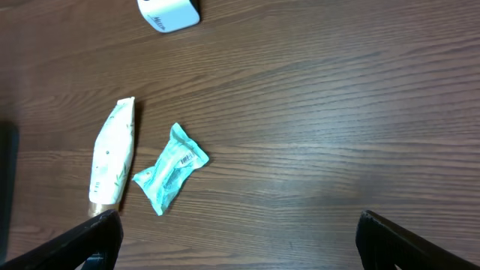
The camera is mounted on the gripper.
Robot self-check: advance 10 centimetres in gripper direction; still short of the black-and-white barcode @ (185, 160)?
Yes.

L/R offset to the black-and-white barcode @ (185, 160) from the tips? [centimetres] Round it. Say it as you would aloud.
Eight centimetres to the left.

